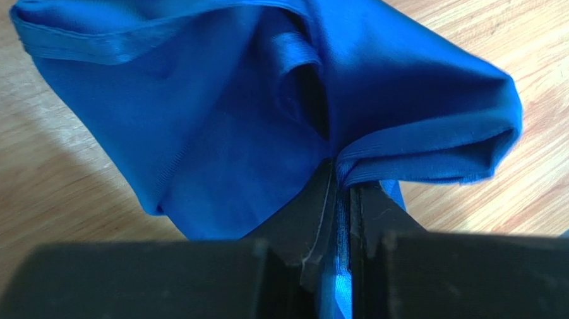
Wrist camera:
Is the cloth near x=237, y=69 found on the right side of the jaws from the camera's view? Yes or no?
no
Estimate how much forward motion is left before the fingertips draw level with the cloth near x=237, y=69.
1.1 centimeters
